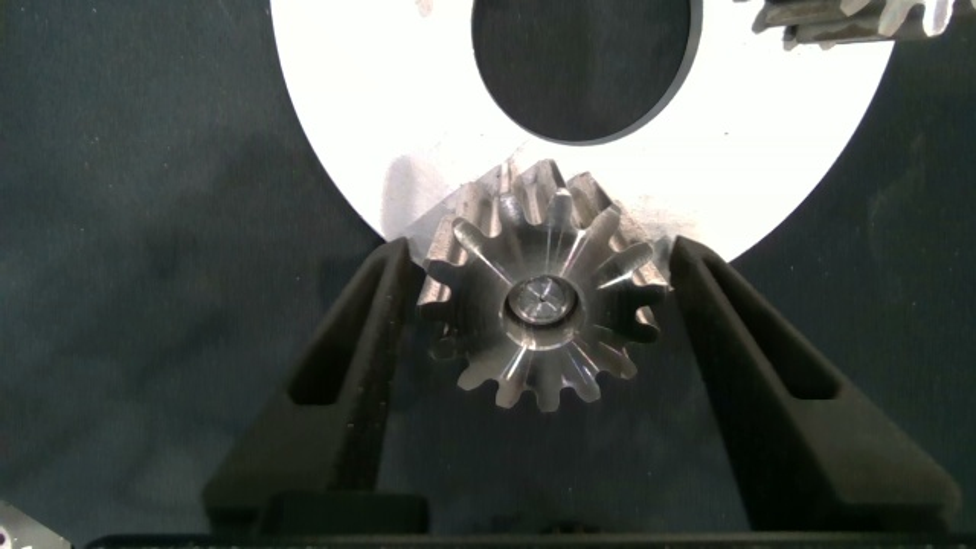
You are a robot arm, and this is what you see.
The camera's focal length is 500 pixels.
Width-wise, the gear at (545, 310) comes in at 5.0 centimeters.
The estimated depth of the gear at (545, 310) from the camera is 10.7 centimeters.
